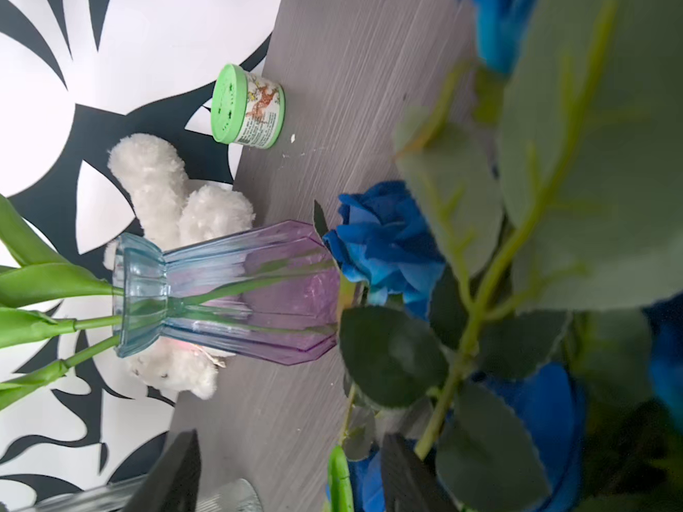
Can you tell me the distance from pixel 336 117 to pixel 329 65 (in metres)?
0.046

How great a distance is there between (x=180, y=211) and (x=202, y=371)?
199mm

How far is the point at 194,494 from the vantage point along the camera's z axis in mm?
87

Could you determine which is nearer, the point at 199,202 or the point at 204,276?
the point at 204,276

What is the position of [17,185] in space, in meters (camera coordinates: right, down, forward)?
(-0.349, -0.070, 0.331)

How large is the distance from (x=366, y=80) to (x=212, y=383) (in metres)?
0.395

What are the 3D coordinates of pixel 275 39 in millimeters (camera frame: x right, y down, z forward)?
(-73, -216, 360)

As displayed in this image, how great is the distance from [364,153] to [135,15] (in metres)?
0.268

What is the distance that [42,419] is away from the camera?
1.648ft

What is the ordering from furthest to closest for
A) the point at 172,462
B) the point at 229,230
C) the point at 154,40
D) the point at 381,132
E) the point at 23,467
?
the point at 23,467 > the point at 154,40 > the point at 229,230 > the point at 381,132 > the point at 172,462

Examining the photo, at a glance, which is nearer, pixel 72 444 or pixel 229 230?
pixel 229 230

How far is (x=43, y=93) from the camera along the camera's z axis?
30.3cm

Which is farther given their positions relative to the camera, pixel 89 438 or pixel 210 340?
pixel 89 438

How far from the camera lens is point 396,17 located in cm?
22.5

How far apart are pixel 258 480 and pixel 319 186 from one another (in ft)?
0.973

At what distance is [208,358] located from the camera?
43.3 centimetres

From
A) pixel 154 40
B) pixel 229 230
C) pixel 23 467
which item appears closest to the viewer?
pixel 229 230

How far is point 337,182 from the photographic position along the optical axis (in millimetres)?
270

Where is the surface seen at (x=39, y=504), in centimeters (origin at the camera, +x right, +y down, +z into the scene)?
(-56.8, 43.6, 58.9)

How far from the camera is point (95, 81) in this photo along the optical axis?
1.050 ft

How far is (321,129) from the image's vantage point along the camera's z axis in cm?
28.7

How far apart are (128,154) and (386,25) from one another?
0.897 ft

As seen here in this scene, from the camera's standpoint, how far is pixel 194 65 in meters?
0.358
